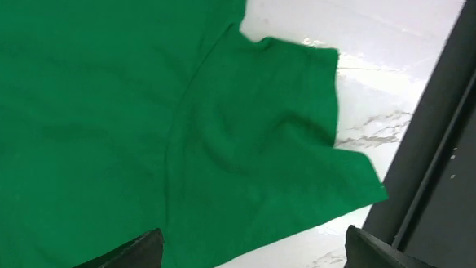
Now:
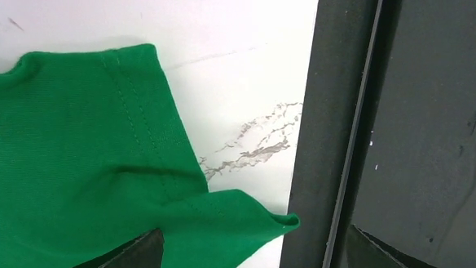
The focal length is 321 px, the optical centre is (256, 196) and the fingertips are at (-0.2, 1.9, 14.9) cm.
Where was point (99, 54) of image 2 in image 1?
[306, 47]
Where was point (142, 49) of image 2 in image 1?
[330, 50]
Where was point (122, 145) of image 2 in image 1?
[299, 100]
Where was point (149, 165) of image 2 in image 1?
[309, 118]
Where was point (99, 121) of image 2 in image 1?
[290, 83]
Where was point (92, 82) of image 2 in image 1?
[296, 60]
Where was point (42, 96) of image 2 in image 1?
[265, 60]
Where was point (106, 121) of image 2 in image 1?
[294, 84]
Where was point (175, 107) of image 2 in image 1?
[337, 89]
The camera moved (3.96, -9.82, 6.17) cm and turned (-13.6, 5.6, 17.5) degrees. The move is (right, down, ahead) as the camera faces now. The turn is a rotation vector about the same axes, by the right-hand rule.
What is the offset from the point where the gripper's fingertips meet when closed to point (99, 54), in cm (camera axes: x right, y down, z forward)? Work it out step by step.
In image 1: (306, 47)
Lens distortion: small
Without the rotation = (306, 47) rotated by (13.6, -5.6, -17.5) degrees = (213, -62)
Parallax in y = -62 − 54 = -116 px
Pixels from centre = -62 − 196 = -258 px
Depth = (focal length × move down − pixels from centre × move ahead) / parallax = (321 × (-9.82) − (-258) × 6.17) / (-116) = (-3152.22 − (-1591.86)) / (-116) = -1560.36 / (-116) = 13.5 cm
Right of the camera ≈ -6.8 cm
Down from the camera ≈ -6.0 cm
Offset = (right, down, depth) − fingertips = (-6.8, -6.0, 13.5) − (-0.2, 1.9, 14.9) = (-6.6, -7.9, -1.4) cm
Between the fingers? no
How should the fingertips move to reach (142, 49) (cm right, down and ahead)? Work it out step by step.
In image 1: (330, 50)
Lens distortion: small
Without the rotation = (330, 50) rotated by (13.6, -5.6, -17.5) degrees = (240, -66)
Parallax in y = -66 − 49 = -115 px
Pixels from centre = -66 − 196 = -262 px
Depth = (focal length × move down − pixels from centre × move ahead) / parallax = (321 × (-9.82) − (-262) × 6.17) / (-115) = (-3152.22 − (-1616.54)) / (-115) = -1535.68 / (-115) = 13.4 cm
Right of the camera = (x − centre x) × depth / focal length = (142 − 256) × 13.4 / 321 = -4.8 cm
Down from the camera = (y − centre y) × depth / focal length = (49 − 196) × 13.4 / 321 = -6.1 cm
Offset = (right, down, depth) − fingertips = (-4.8, -6.1, 13.4) − (-0.2, 1.9, 14.9) = (-4.6, -8.0, -1.5) cm
Between the fingers? no
